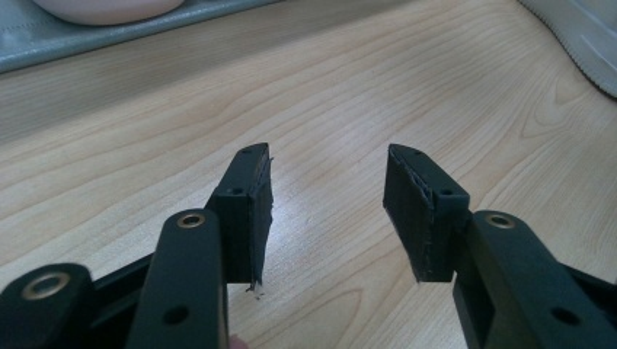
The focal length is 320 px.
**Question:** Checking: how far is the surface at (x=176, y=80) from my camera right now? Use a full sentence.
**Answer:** Judging by eye, the surface at (x=176, y=80) is 18.8 centimeters from the camera.

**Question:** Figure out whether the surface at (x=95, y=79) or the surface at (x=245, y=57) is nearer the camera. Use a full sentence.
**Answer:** Between the surface at (x=245, y=57) and the surface at (x=95, y=79), the one closer to the camera is the surface at (x=95, y=79).

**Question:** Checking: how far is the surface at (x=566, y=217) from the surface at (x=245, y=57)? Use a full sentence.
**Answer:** A string stretched from the surface at (x=566, y=217) to the surface at (x=245, y=57) would measure 23.6 centimeters.

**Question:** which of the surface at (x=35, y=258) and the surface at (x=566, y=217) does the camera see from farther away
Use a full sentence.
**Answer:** Between the surface at (x=35, y=258) and the surface at (x=566, y=217), the greater distance from the camera belongs to the surface at (x=566, y=217).

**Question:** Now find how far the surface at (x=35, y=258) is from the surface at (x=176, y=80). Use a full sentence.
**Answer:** Measured point to point, the surface at (x=176, y=80) and the surface at (x=35, y=258) are 11.4 centimeters apart.

